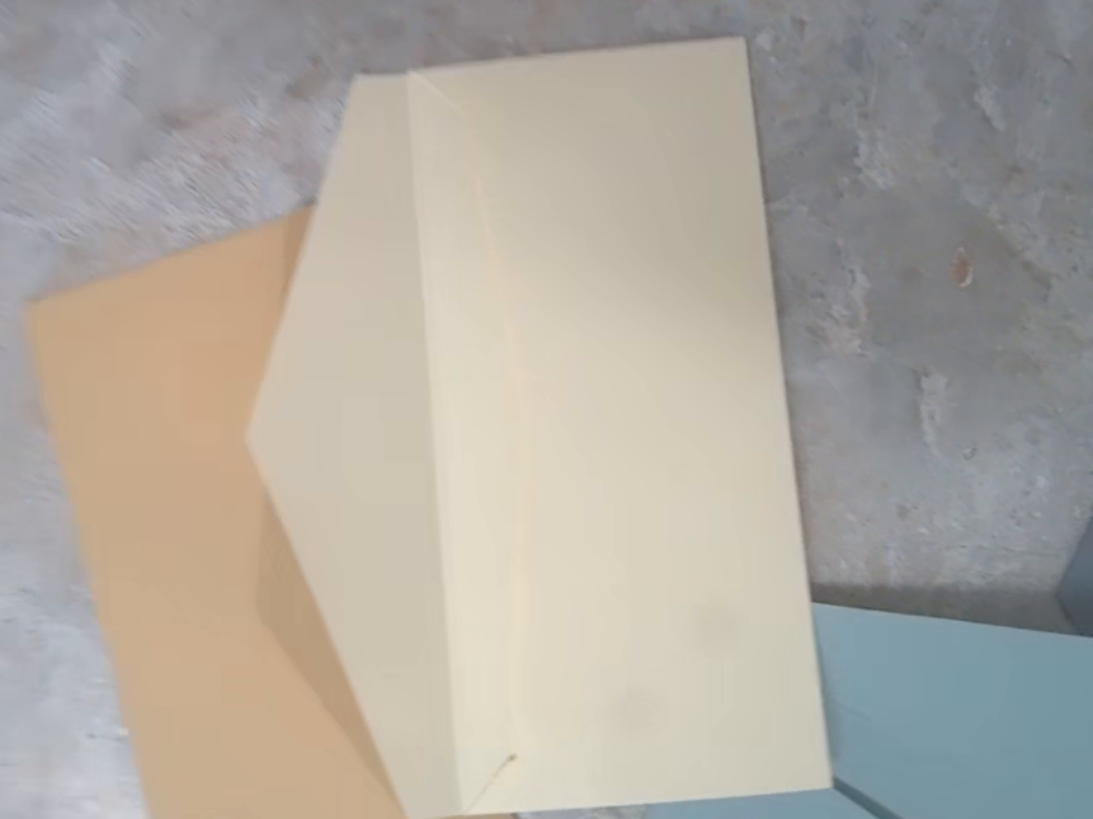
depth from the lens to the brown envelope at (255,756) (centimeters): 27.1
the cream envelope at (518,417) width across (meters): 0.171
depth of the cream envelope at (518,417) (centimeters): 27.8
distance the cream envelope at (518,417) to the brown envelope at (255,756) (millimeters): 130
